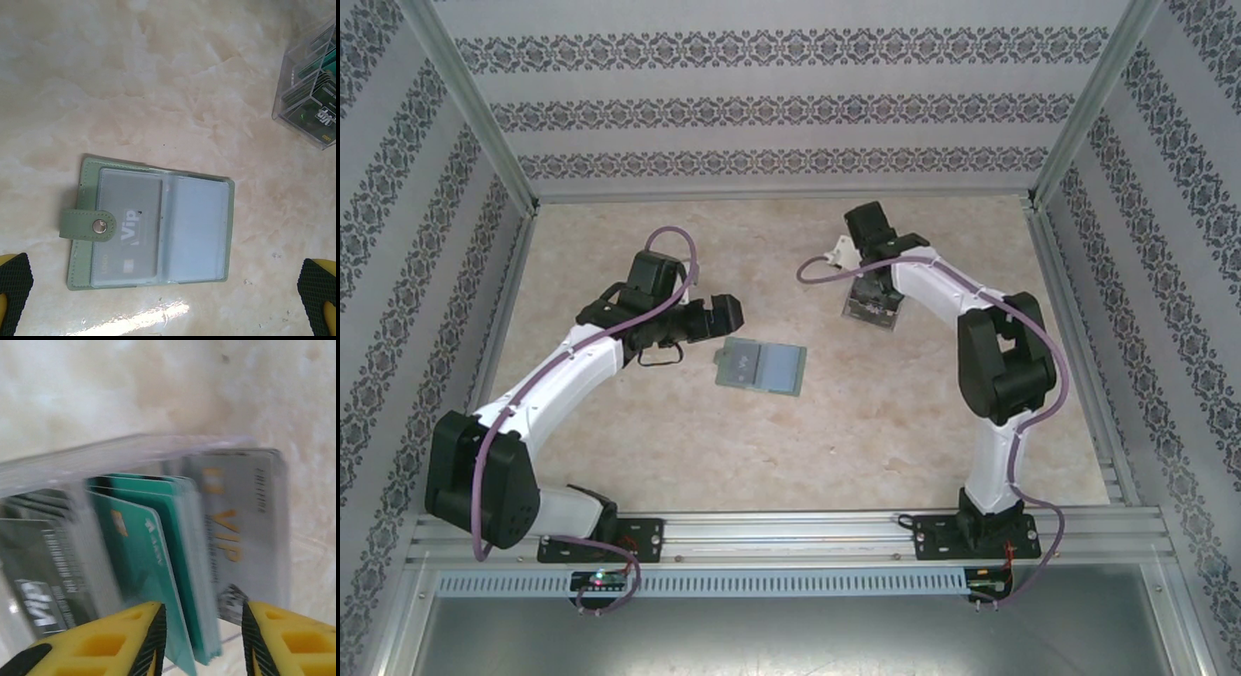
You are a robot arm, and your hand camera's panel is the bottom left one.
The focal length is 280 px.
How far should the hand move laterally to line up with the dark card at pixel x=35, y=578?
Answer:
Left: 0.064 meters.
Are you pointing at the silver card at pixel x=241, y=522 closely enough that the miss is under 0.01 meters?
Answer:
Nope.
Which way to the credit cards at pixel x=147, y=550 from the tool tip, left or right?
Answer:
Left.
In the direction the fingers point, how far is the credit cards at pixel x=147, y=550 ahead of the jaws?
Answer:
0.015 meters.
